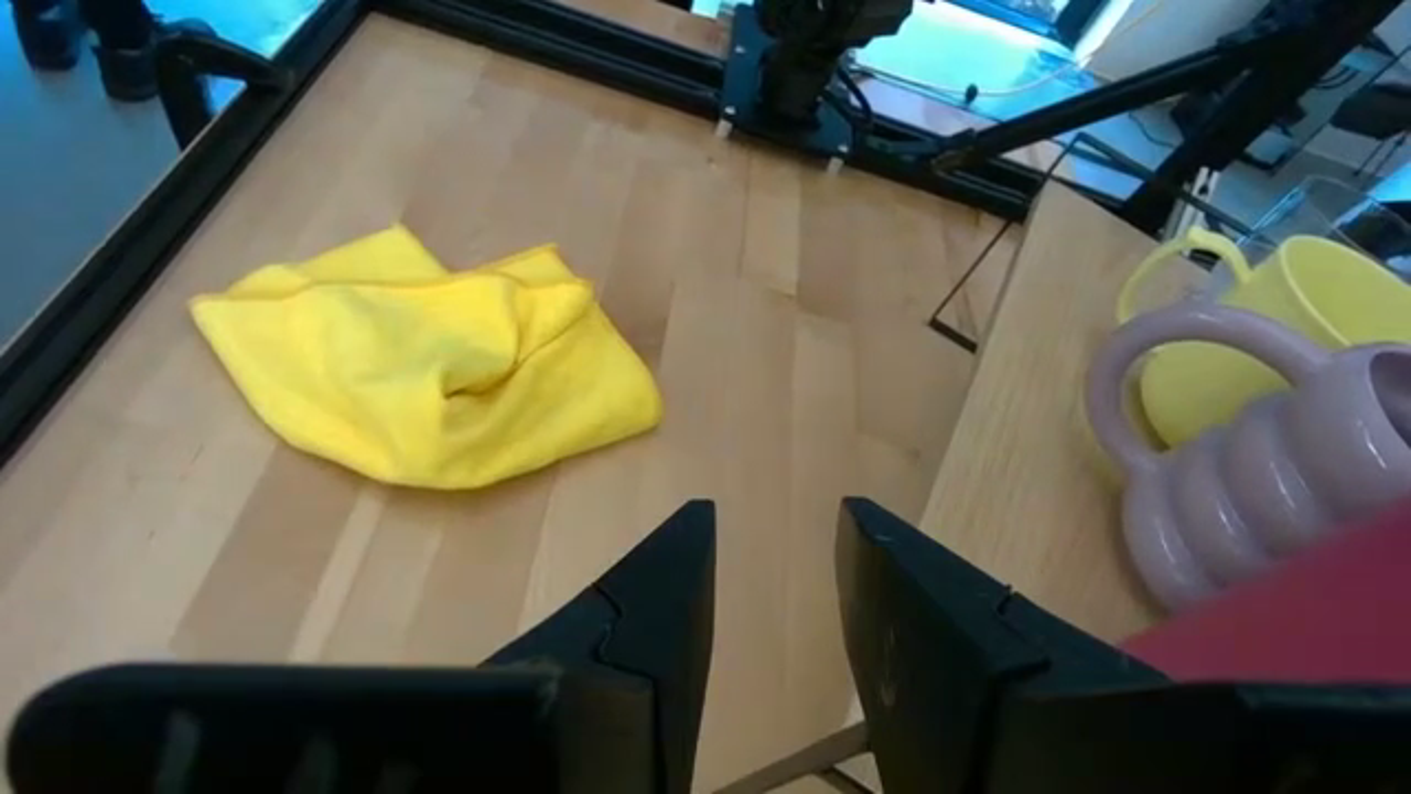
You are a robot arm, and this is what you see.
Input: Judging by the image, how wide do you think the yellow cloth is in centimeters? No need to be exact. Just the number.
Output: 20
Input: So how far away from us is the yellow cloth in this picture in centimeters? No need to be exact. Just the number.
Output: 35
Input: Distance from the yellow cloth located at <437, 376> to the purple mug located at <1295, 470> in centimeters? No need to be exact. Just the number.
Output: 35
